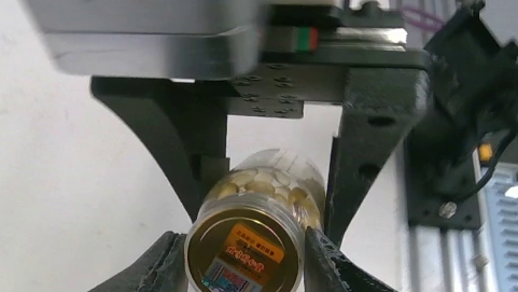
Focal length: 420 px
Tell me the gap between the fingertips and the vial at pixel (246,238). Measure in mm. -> 16
